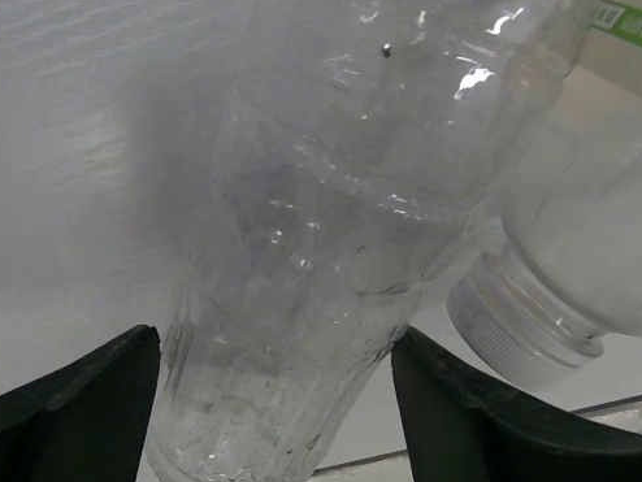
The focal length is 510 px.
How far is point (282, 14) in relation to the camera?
0.13 meters

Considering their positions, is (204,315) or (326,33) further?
(204,315)

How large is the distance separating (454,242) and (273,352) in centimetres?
6.9

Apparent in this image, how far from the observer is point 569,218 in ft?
0.36

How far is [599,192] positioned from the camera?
0.336 ft

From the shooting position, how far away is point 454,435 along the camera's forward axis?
0.09m

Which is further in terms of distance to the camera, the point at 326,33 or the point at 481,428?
the point at 326,33

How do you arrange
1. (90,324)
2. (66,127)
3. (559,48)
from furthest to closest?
(90,324) → (66,127) → (559,48)

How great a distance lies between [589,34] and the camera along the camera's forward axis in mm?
108

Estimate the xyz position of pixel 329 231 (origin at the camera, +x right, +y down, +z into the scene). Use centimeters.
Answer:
(0.2, -0.2, 14.5)

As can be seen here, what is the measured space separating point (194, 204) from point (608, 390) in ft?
0.68

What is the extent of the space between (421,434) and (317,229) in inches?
2.46

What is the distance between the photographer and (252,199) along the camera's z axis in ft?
0.47

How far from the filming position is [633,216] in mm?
99

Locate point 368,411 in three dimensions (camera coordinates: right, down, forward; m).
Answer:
(0.021, 0.076, 0.223)

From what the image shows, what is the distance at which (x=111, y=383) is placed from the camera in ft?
0.33

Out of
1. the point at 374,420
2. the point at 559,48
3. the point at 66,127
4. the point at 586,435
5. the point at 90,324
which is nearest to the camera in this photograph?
the point at 586,435

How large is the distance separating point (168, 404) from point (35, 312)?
0.06 meters

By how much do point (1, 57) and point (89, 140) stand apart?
0.03m

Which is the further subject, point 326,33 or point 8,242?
point 8,242

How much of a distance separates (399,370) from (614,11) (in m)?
0.09

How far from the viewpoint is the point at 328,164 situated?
0.466 ft

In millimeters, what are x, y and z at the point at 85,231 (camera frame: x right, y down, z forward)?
(-73, -3, 154)
